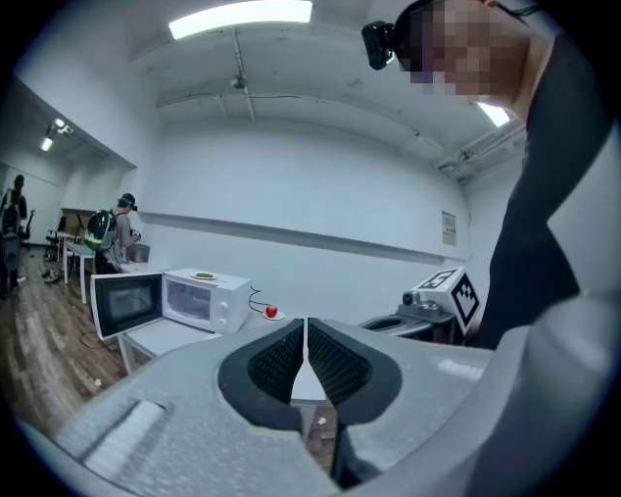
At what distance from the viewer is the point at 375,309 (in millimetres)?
1846

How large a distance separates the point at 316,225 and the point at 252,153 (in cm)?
128.6

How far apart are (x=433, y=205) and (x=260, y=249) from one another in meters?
2.740

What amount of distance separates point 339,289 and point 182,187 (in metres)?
2.473

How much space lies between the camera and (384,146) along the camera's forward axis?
1.933m

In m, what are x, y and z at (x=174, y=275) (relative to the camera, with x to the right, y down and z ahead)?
(-0.665, 0.137, 0.569)

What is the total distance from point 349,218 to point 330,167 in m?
0.722

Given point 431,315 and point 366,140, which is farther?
point 366,140

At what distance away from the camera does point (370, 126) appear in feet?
5.626

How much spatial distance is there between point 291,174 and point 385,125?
1581 mm

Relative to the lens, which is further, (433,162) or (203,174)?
(433,162)

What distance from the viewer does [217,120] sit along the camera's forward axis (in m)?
1.617

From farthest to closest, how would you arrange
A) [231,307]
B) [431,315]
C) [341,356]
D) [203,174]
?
[203,174] > [231,307] > [431,315] > [341,356]

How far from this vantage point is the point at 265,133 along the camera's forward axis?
1.699 metres

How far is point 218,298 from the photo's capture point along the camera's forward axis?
56.8cm

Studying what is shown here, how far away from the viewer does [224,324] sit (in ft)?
1.800

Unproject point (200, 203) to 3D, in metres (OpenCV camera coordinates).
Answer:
(-1.373, -0.560, 1.549)

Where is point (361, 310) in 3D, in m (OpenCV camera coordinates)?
(0.679, 0.818, 1.821)

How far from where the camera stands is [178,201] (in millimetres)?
1511

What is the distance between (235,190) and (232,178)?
175 mm

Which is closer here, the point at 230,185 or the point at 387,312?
the point at 230,185

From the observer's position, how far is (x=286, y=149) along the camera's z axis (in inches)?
67.65

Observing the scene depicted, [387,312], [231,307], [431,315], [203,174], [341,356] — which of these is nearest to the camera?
[341,356]
